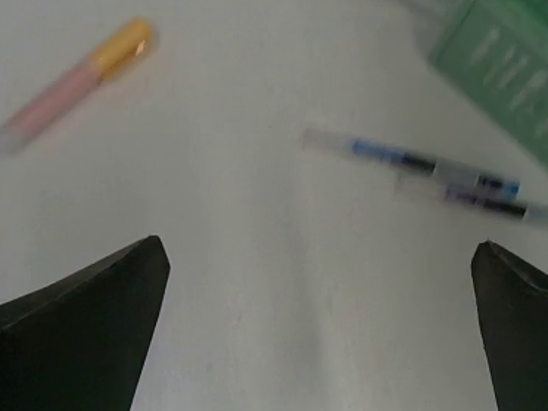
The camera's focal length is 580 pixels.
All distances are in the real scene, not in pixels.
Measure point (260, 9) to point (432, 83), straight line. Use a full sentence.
A straight line from point (260, 9) to point (432, 83) would be 12.6 cm long.
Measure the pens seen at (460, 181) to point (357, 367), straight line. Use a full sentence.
A straight line from the pens seen at (460, 181) to point (357, 367) would be 13.3 cm long.
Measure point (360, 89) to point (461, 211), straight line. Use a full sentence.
A straight line from point (360, 89) to point (461, 211) would be 10.4 cm long.
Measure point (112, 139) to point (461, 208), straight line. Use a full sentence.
A straight line from point (112, 139) to point (461, 208) would be 22.3 cm long.
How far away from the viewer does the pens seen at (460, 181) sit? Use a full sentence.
The camera sees the pens seen at (460, 181) at a depth of 36.0 cm.
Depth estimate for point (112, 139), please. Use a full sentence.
Judging by eye, point (112, 139) is 36.6 cm from the camera.
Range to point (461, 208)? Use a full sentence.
The camera depth at point (461, 208) is 36.0 cm.
